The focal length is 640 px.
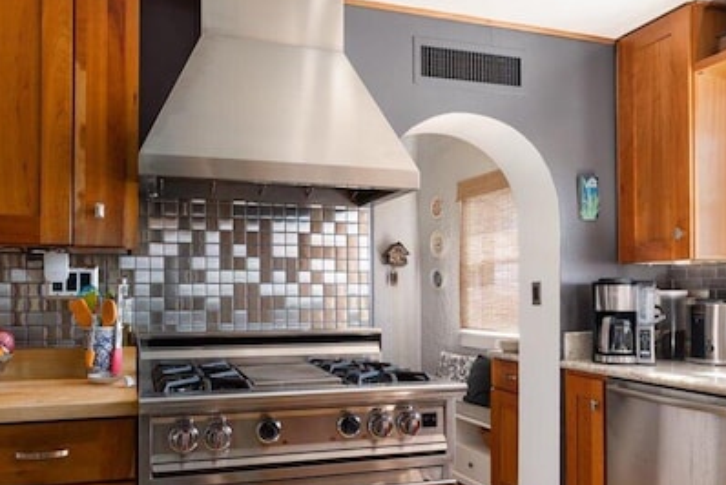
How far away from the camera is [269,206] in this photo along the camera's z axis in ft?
8.55

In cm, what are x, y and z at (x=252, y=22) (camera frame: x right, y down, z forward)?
(-40, -78, 232)

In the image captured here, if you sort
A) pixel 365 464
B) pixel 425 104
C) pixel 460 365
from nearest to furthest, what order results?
pixel 365 464, pixel 425 104, pixel 460 365

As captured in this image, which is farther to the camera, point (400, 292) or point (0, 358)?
point (400, 292)

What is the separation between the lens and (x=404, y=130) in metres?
2.82

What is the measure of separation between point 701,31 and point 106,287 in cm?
270

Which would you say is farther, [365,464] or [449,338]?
[449,338]

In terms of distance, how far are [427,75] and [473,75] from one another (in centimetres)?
23

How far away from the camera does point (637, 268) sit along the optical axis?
3.25m

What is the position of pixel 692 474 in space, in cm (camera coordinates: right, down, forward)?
(120, 85, 233)

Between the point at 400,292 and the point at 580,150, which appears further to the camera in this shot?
the point at 400,292

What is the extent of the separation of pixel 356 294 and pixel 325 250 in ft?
0.75

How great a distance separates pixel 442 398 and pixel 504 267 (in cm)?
271

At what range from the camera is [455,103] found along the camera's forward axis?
2926 mm

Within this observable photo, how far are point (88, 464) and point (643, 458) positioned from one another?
2.08 m

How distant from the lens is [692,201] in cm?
283

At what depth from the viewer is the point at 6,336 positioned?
6.78 ft

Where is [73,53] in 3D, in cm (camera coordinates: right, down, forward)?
(-93, -61, 205)

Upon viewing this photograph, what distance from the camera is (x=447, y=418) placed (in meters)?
2.04

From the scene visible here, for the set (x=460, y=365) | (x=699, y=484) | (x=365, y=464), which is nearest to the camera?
(x=365, y=464)

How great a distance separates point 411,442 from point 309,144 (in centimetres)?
102

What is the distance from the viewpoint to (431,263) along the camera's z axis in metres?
5.24

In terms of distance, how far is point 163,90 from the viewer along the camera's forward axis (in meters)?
2.44
